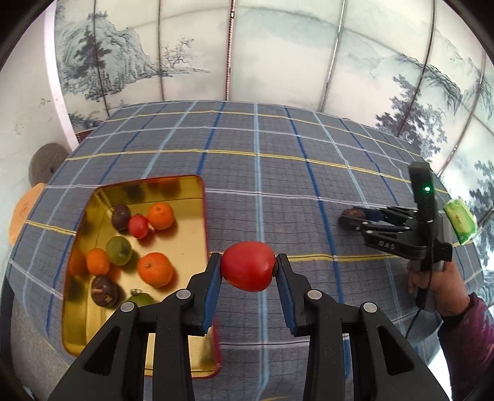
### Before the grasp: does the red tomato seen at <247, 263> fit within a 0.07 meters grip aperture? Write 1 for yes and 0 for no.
1

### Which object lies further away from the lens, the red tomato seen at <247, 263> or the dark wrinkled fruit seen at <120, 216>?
the dark wrinkled fruit

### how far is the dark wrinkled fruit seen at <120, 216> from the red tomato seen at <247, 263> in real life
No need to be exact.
0.22 meters

